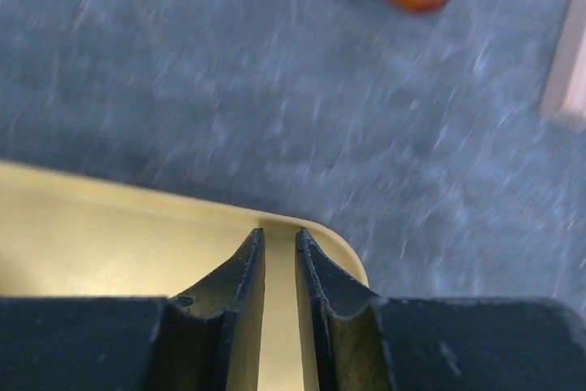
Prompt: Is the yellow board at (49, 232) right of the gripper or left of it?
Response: Left, judging by the image.

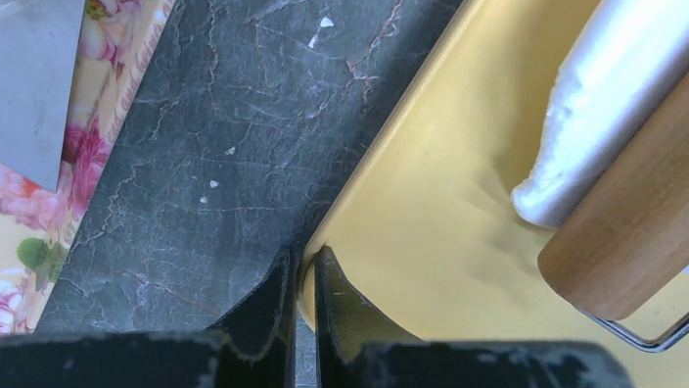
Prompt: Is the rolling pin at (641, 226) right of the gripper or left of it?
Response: Right, judging by the image.

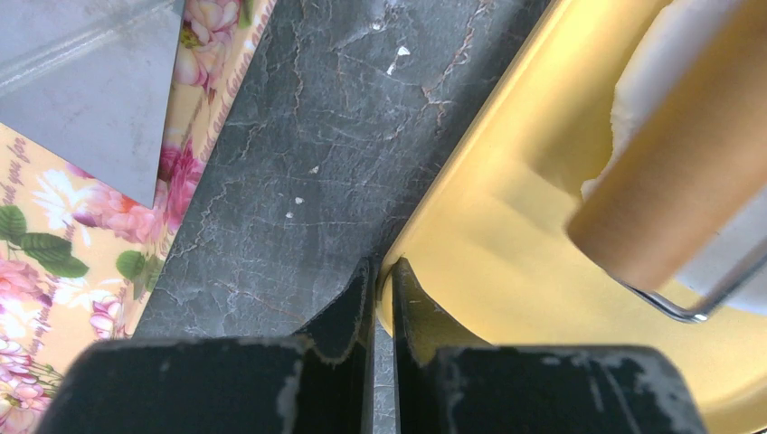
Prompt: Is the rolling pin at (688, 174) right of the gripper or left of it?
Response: Right, judging by the image.

